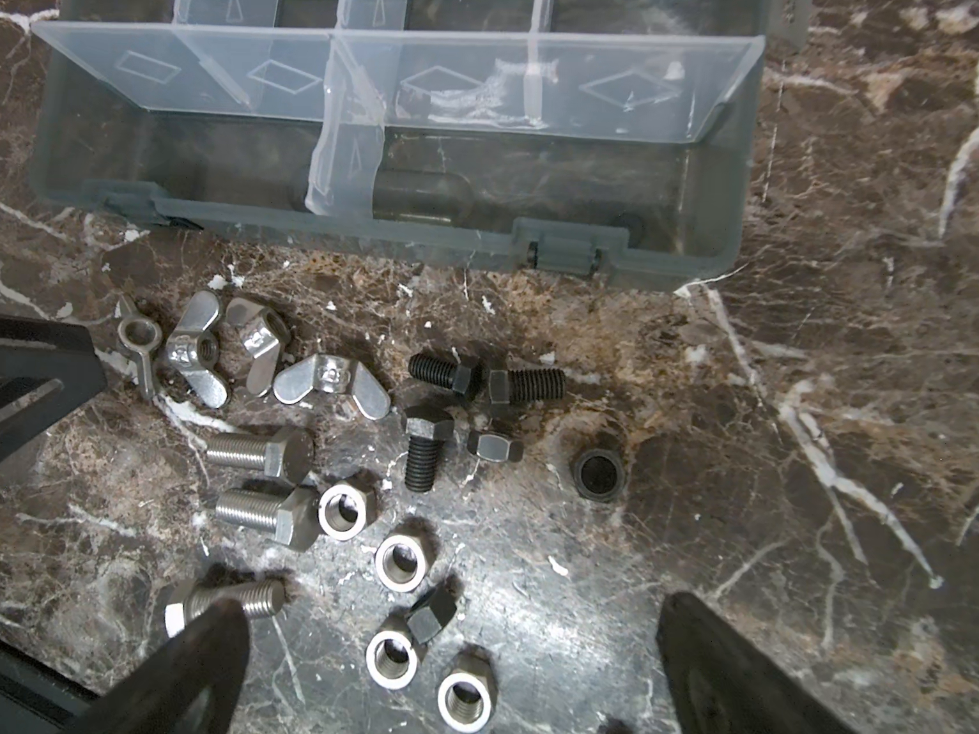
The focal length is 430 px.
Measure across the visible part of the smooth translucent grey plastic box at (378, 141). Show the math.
Physical span ≈ 29.6 cm
Opposite edges: (37, 141), (751, 141)
Span in the image = 751 − 37 = 714 px
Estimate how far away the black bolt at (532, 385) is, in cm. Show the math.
Physical span ≈ 3.2 cm
Opposite edges: (489, 387), (563, 384)
Span in the image = √((563 − 489)² + (387 − 384)²) = 74 px
Distance from the camera = focal length × physical span / span in the image = 430 × 3.2 / 74 = 18.6 cm
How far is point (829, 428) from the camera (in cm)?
17.4
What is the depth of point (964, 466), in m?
0.164
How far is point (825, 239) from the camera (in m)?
0.178
